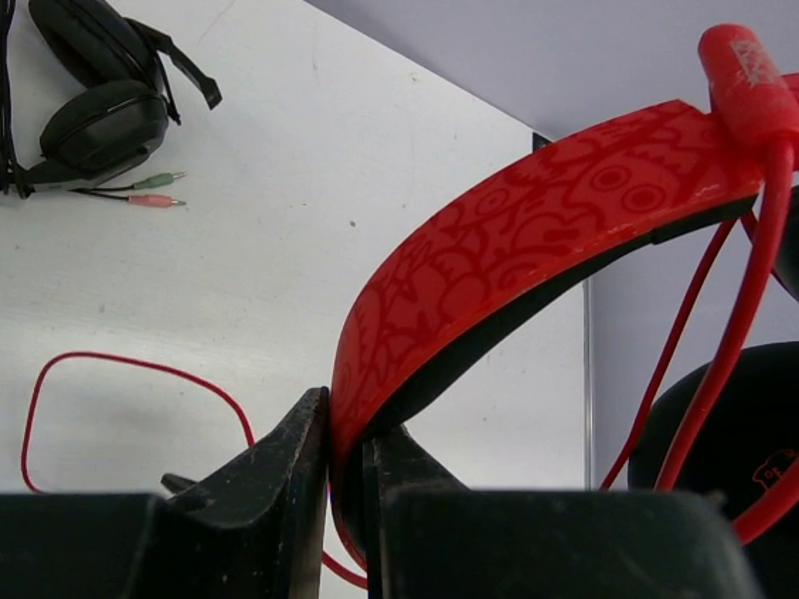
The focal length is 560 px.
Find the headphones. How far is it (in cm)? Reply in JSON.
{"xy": [106, 130], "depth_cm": 37.4}
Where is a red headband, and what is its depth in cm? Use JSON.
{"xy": [655, 173], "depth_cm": 8.1}
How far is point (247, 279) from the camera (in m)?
0.495
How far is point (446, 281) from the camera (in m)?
0.092
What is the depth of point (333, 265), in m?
0.547
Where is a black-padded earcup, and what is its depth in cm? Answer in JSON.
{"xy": [91, 38], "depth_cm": 37.1}
